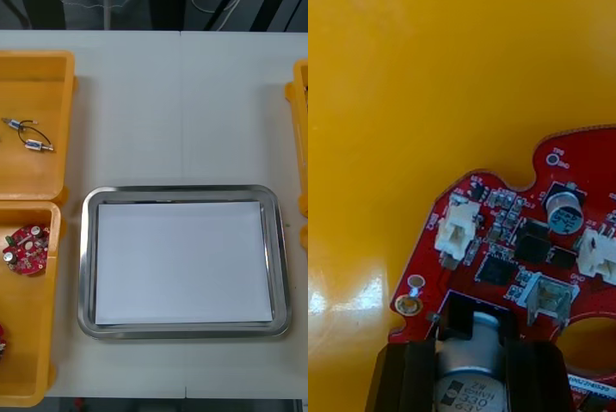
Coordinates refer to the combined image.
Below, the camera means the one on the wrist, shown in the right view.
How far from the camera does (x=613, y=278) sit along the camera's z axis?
3.75 inches

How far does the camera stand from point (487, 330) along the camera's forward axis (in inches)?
4.09

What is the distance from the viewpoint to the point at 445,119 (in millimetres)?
97

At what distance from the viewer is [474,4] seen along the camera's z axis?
8.7cm

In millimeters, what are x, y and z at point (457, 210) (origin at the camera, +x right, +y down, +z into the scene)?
(-1, 1, 92)

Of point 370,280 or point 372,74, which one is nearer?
point 372,74

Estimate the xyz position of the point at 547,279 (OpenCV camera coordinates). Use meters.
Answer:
(0.017, 0.014, 0.102)

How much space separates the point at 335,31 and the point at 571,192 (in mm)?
51

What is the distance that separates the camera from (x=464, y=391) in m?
0.10

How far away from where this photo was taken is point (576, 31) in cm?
9.1

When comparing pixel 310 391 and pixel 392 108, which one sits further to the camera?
pixel 310 391

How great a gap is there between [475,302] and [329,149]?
0.04 meters

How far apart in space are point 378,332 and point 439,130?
0.163 ft

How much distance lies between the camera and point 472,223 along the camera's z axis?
0.305 feet

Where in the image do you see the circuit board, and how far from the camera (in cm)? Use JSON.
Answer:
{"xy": [613, 259], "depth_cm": 9.4}

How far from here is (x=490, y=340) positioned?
10.3cm

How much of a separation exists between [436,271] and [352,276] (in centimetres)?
2.1
